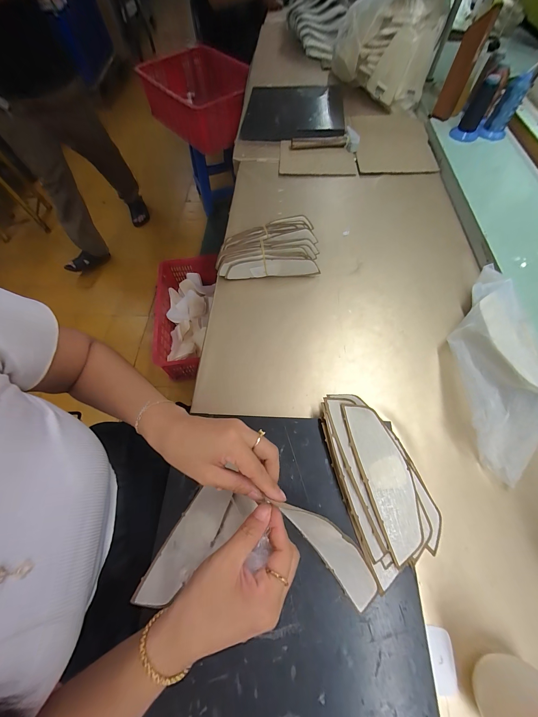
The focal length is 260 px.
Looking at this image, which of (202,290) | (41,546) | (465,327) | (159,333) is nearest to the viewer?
(41,546)

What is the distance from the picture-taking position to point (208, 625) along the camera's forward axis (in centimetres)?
19.0

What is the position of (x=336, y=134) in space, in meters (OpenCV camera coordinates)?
(0.184, -0.609, 0.703)

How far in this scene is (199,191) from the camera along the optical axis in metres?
1.679

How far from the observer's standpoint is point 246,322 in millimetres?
476

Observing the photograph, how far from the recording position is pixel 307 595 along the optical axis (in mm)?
285

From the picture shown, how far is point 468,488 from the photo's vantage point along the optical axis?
1.129 ft

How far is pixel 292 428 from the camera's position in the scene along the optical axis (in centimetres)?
36.5

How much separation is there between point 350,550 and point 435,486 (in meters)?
0.163

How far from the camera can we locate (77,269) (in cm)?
142.7

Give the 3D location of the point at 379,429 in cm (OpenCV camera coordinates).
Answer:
(13.8, 8.8, 32.1)

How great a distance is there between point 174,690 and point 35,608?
0.181 meters

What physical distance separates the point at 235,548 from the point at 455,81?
106.7 cm

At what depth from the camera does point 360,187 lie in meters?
0.666

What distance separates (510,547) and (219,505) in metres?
0.360

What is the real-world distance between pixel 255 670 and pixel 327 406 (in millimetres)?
284

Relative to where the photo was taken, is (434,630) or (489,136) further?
(489,136)

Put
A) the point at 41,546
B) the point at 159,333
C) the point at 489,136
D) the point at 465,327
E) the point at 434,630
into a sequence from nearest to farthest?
the point at 41,546, the point at 434,630, the point at 465,327, the point at 489,136, the point at 159,333

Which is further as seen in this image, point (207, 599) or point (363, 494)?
point (363, 494)

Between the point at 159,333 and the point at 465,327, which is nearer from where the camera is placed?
the point at 465,327

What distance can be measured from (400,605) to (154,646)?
0.248 meters

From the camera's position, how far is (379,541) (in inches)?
11.56

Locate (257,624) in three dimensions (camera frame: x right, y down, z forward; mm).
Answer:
(-9, 198, 192)
